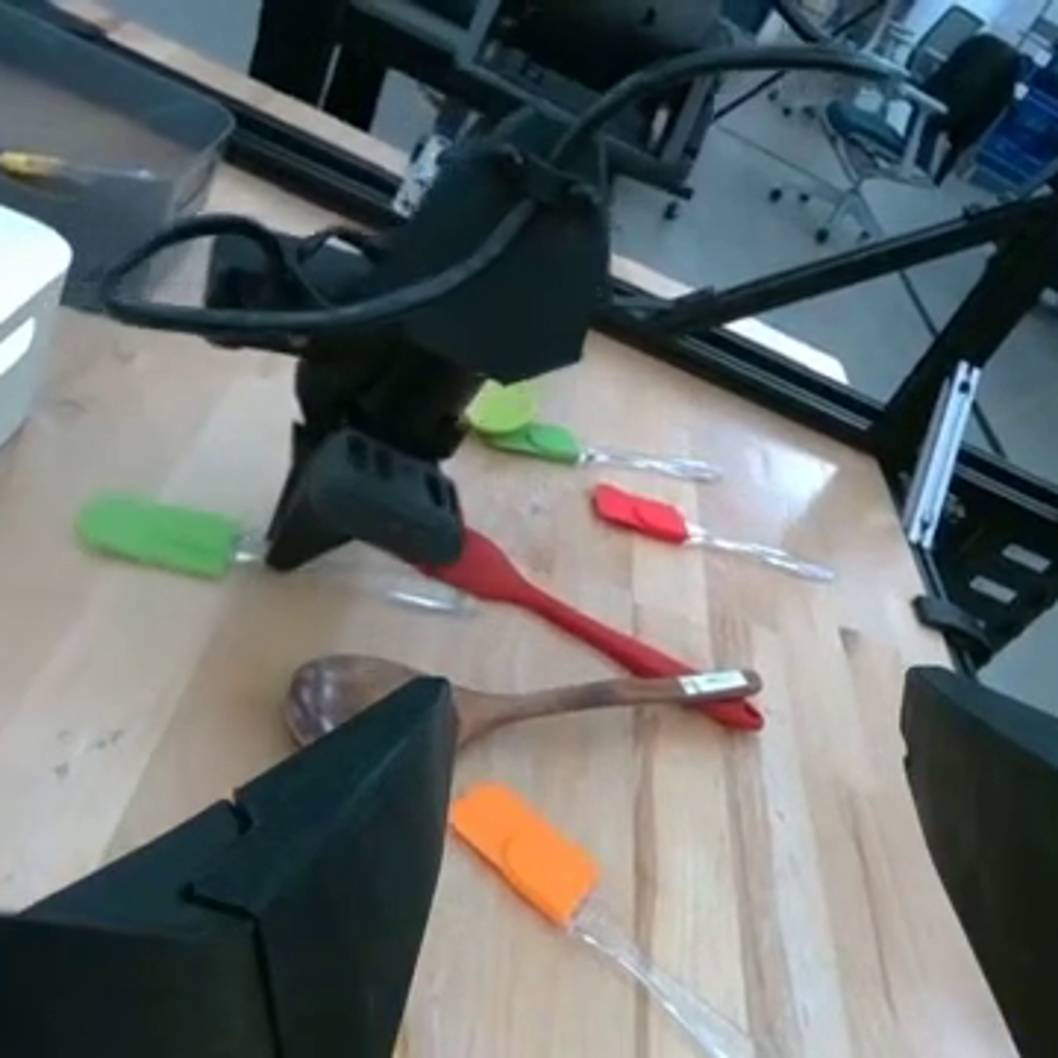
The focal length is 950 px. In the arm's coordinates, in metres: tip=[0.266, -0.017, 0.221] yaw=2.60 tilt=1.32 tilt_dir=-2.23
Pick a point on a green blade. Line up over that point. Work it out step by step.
Green blade: at (163, 536)
Spot straight below the gripper: below the picture
Gap right in the picture ≈ -0.102 m
Gap up in the picture ≈ 0.243 m
Picture right, in the arm's axes = (cos(yaw), sin(yaw)) = (cos(2.60), sin(2.60)) = (-0.857, 0.516)
Picture up, in the arm's axes = (-sin(yaw), cos(yaw)) = (-0.516, -0.857)
Move = gap right * picture right + gap up * picture up = -0.102 * (-0.857, 0.516) + 0.243 * (-0.516, -0.857) = (-0.038, -0.261) m
Target = tip + move = (0.266, -0.017) + (-0.038, -0.261) = (0.228, -0.278) m
Length of the move = sqrt((-0.038)^2 + (-0.261)^2) = 0.264 m
Already lined up (within 0.02 m)? 0.264 >= 0.02, so no
